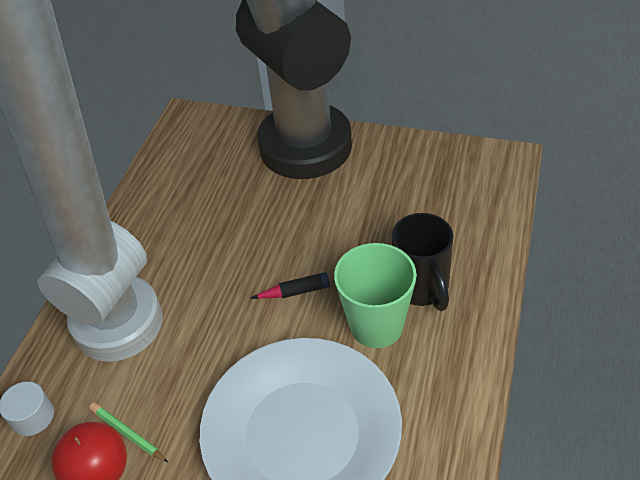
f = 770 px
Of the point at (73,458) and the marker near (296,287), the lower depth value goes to the point at (73,458).
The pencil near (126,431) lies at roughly 80.1 centimeters from the camera.
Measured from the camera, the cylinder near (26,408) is 79.8 centimeters away.
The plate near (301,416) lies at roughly 80.3 centimeters from the camera.
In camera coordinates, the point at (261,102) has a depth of 242.7 centimeters.
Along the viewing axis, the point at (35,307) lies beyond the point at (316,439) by 117.2 centimeters.
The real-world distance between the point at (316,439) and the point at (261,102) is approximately 177.0 centimeters.
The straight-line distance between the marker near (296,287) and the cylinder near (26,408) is 31.8 centimeters.
